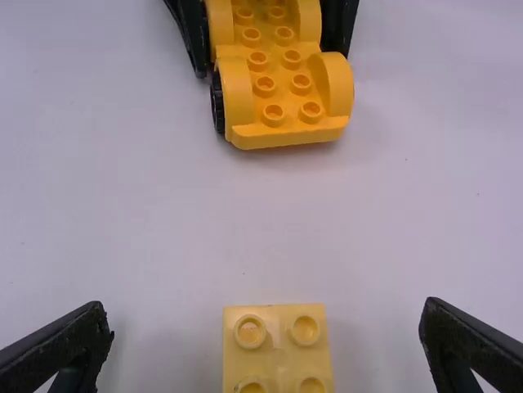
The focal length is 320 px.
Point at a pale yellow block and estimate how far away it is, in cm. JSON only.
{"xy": [279, 348], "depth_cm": 9.3}
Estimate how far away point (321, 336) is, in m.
0.097
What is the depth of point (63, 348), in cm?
7.5
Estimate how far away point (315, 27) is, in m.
0.155
